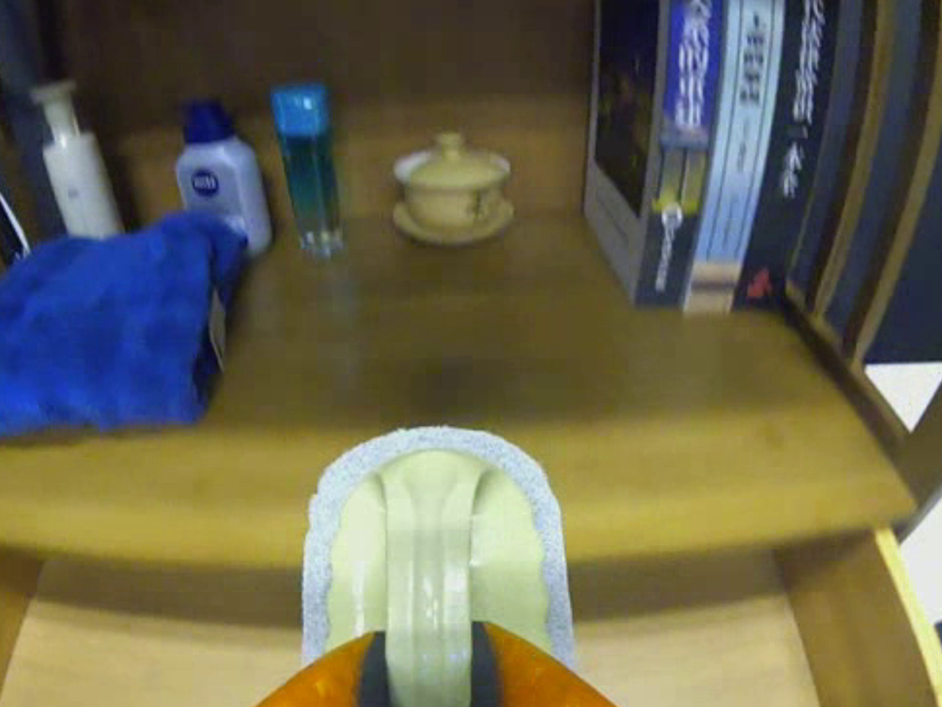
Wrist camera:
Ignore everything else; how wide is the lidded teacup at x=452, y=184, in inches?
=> Maybe 3.1 in.
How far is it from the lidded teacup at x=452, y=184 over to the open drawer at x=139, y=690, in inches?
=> It's about 16.9 in.
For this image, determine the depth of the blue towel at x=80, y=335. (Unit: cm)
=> That's 30.2 cm.
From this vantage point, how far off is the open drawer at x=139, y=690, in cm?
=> The camera is 30.7 cm from the open drawer at x=139, y=690.
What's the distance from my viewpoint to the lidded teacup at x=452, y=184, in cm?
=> That's 42.7 cm.
